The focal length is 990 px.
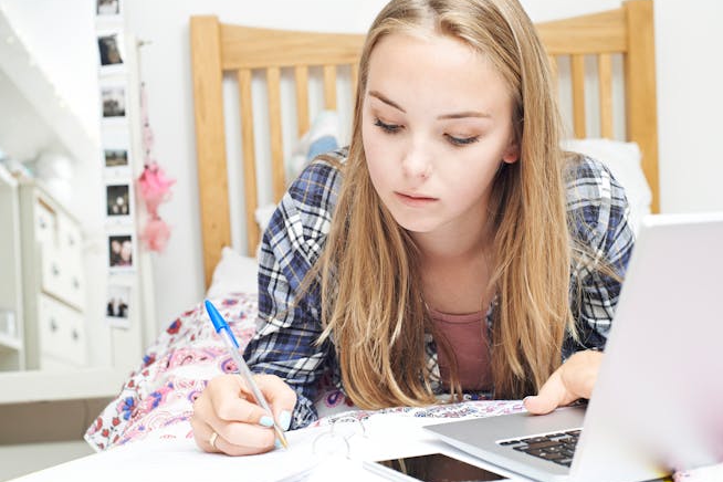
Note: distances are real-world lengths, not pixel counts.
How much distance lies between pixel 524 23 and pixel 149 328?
1.40 meters

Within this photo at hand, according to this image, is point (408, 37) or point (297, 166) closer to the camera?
point (408, 37)

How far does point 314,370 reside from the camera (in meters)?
1.16

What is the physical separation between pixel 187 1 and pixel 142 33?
13cm

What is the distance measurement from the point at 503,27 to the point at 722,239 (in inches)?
21.4

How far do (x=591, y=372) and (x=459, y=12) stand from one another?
39 cm

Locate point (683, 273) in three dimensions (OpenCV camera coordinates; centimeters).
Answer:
(18, 2, 54)

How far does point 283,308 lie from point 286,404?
0.22 metres

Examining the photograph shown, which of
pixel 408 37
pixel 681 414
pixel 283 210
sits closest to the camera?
pixel 681 414

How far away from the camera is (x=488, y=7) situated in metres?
1.03

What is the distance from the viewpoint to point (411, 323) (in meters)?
1.17

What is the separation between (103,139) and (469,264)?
1.17 m

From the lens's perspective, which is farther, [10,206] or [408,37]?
[10,206]

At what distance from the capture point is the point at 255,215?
2.28 metres

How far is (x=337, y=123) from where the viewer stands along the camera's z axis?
222cm

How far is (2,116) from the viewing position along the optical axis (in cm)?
220

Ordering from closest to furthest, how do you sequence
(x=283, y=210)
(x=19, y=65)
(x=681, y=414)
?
(x=681, y=414)
(x=283, y=210)
(x=19, y=65)

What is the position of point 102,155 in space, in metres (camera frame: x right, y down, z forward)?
(-0.56, -0.19, 2.15)

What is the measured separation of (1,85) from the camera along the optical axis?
2.20m

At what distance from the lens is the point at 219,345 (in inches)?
59.0

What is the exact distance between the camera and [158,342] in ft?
6.21

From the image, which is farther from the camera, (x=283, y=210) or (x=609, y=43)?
(x=609, y=43)

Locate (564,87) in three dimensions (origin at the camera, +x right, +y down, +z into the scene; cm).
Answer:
(50, -38, 243)
